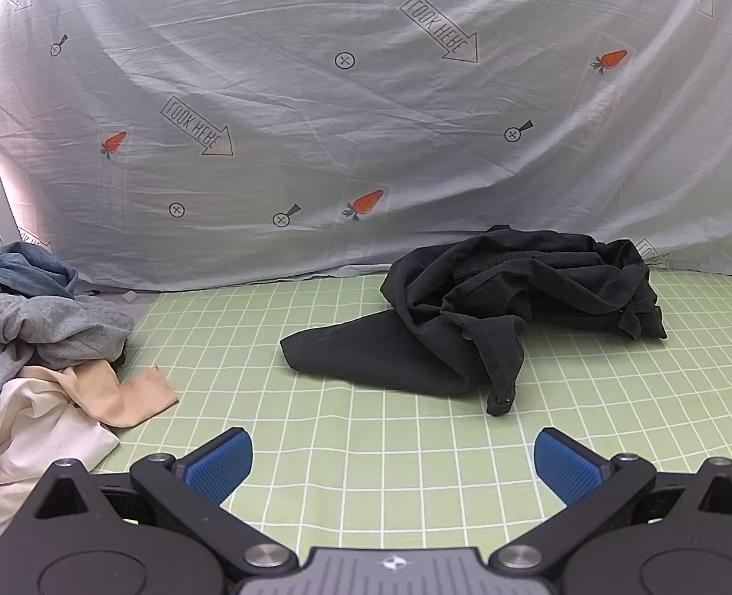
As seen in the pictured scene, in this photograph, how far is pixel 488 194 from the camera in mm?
697

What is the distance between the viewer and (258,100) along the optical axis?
0.600 m

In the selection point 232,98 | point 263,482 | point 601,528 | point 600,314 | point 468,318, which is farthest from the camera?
point 232,98

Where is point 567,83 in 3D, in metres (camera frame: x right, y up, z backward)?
(0.318, 0.354, -0.577)

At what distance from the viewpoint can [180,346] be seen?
612 millimetres

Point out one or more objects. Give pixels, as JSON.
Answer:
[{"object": "garment", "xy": [509, 314]}]

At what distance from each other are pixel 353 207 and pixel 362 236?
5.5 cm

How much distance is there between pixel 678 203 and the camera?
2.066 ft

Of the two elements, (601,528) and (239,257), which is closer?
(601,528)

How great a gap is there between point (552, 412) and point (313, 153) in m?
0.509

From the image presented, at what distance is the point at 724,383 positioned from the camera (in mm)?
442

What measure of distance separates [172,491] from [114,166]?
30.09 inches

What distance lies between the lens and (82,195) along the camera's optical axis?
0.688 m

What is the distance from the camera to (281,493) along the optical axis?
39.0cm

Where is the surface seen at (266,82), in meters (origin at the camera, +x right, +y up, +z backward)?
(-0.155, 0.333, -0.590)

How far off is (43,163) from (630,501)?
3.176 ft

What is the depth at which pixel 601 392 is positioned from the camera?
46.4 centimetres

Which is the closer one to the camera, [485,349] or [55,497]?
[55,497]
